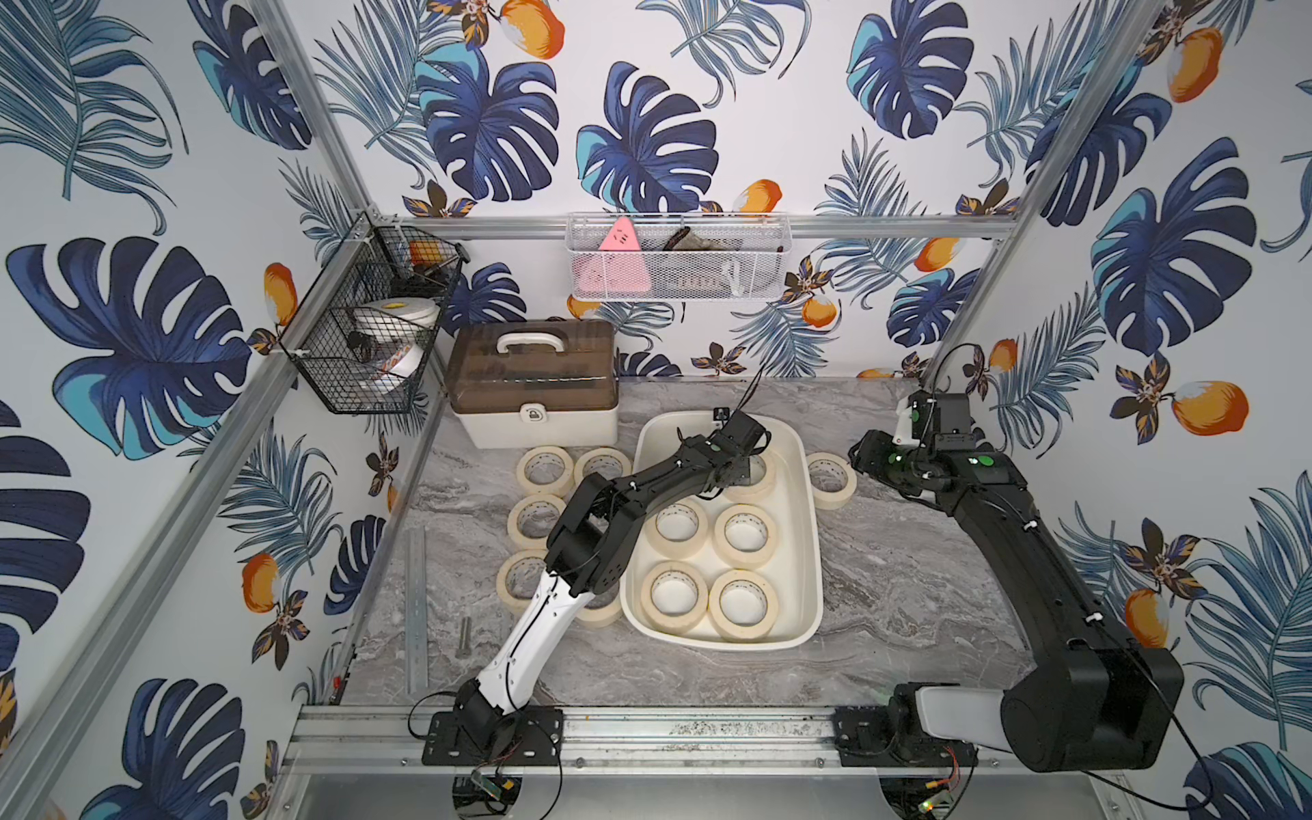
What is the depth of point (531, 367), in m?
0.97
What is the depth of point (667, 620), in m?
0.84
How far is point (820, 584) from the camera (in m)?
0.82
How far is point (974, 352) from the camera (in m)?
1.11
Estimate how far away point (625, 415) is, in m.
1.16
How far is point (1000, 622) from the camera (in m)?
0.87
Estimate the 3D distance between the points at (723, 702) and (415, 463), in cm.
80.7
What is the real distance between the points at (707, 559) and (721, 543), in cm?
4.4
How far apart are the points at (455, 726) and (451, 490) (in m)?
0.44
